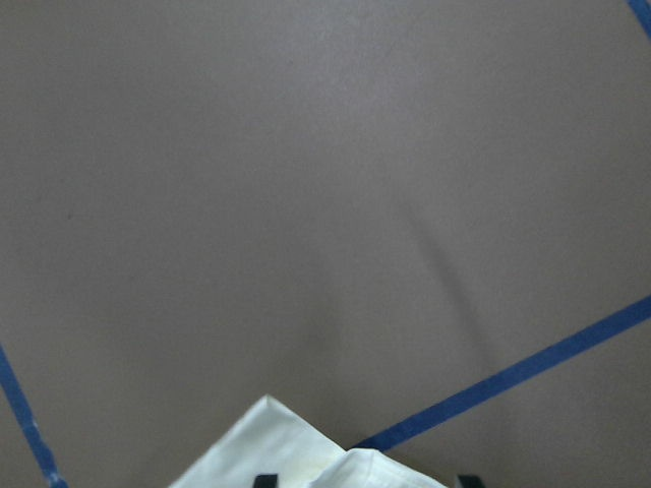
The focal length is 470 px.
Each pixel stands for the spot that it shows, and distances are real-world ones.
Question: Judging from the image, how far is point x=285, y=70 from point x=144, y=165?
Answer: 95 mm

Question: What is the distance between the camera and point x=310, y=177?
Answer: 256 mm

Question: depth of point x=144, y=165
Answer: 265 mm

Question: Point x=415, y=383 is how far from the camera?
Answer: 246 mm

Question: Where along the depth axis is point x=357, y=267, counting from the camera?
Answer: 252 mm

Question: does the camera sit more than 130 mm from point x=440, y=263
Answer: Yes

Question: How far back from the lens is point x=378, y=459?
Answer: 243 mm

